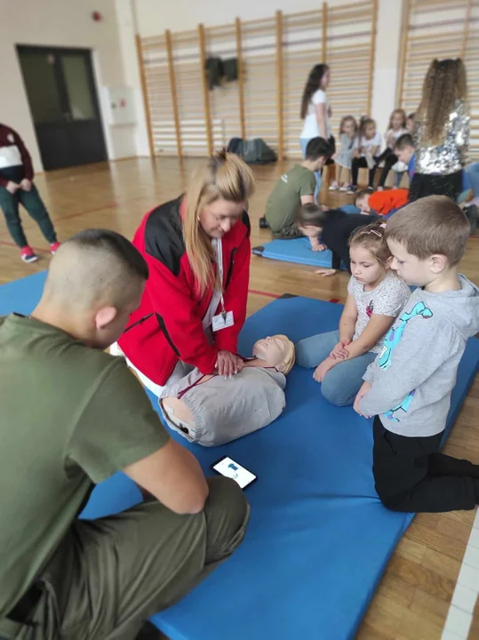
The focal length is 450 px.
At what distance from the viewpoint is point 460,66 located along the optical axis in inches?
118

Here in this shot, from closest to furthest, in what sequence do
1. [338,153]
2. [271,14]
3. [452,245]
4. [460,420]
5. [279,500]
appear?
[452,245]
[279,500]
[460,420]
[338,153]
[271,14]

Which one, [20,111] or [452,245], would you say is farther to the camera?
[20,111]

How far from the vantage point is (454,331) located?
1.16 metres

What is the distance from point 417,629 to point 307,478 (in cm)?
52

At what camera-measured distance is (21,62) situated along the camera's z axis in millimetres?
8547

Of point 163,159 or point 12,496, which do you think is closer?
point 12,496

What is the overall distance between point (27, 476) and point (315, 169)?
379 cm

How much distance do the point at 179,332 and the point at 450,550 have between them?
45.0 inches

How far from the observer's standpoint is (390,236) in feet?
4.10

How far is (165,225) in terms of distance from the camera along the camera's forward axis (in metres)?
1.67

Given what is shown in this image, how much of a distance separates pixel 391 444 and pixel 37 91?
9.99m

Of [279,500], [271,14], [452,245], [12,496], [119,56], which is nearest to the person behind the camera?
[12,496]

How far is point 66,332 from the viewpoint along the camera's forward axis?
89cm

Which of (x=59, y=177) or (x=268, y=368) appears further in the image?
(x=59, y=177)

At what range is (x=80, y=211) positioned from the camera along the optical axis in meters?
5.75

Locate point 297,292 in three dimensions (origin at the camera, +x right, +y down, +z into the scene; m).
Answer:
(0.39, -0.18, 3.06)

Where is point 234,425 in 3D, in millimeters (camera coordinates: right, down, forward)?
(-20, 400, 1721)

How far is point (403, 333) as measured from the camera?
1.24m

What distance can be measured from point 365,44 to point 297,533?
814 cm

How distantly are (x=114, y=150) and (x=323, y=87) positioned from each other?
6747mm

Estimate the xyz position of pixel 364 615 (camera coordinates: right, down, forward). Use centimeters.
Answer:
(33, 77, 118)

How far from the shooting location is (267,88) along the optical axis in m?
8.82
